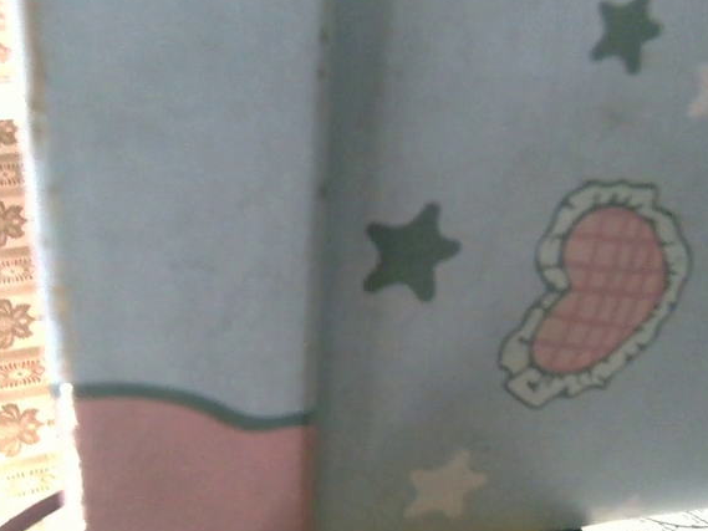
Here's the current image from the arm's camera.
| Distance (the point at column 24, row 420, the point at column 424, row 439) (m) | 0.762 |
| the point at column 453, row 244 distance from viewpoint (m) | 0.053 |
| Euclidean the point at column 600, row 184–the point at column 453, row 244 (m) | 0.018 |
| the point at column 15, row 488 distance from viewpoint (m) | 0.629 |
| measured depth of the point at column 24, row 420 (m) | 0.647 |
